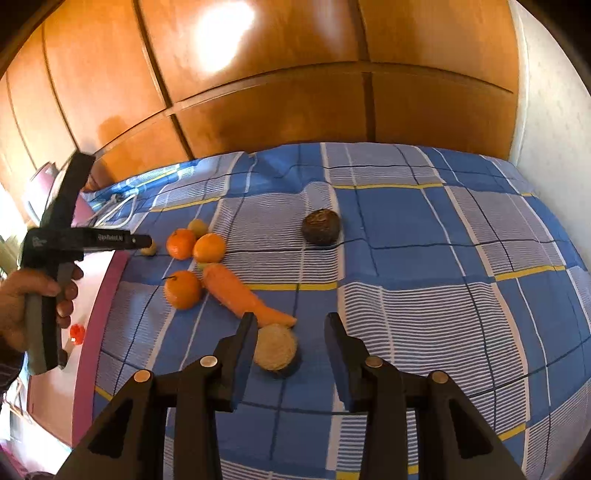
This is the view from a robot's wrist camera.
**Question:** Is the 2.3 cm opening of the gripper too small for the dark fruit at pixel (x=320, y=226)? Yes or no?
**Answer:** yes

**Question:** Could you work out how the carrot at pixel (x=243, y=295) must move to reach the dark fruit at pixel (x=320, y=226), in terms of the camera's left/right, up/down and forward/back? (in centimeters) No need to be exact.
**Answer:** right by 7, up by 6, forward by 4

